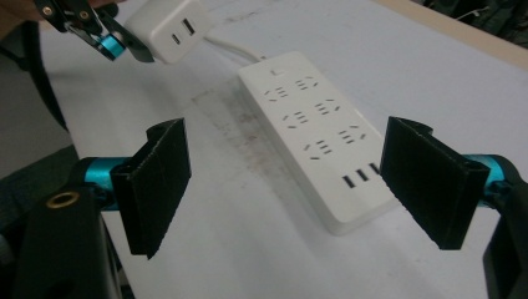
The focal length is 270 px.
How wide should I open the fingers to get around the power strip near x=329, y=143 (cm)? 8.6 cm or so.
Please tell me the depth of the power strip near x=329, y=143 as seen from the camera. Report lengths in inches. I'd say 9.6 in.
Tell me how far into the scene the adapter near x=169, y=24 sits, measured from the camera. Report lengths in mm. Close to 188 mm.
